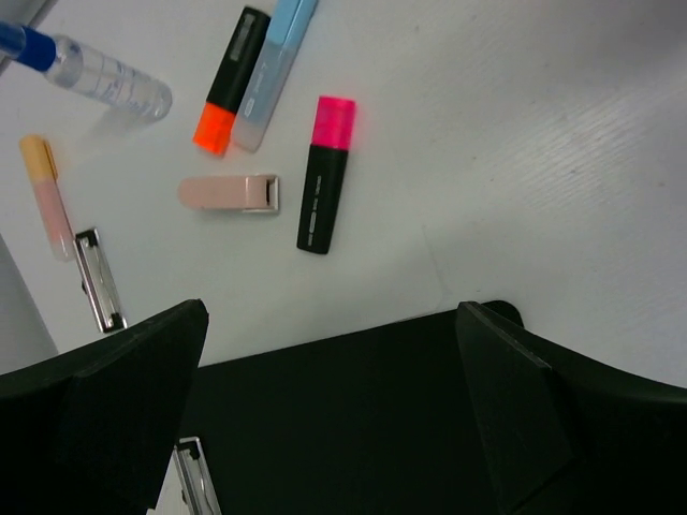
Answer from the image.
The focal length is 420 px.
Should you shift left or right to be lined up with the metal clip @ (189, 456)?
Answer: left
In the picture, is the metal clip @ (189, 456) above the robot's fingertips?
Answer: no
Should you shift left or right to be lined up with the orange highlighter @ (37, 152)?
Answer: left
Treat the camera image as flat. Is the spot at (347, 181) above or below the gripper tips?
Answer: above
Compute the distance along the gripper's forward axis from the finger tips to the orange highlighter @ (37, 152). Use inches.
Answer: 9
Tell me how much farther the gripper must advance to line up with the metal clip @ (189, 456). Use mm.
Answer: 17
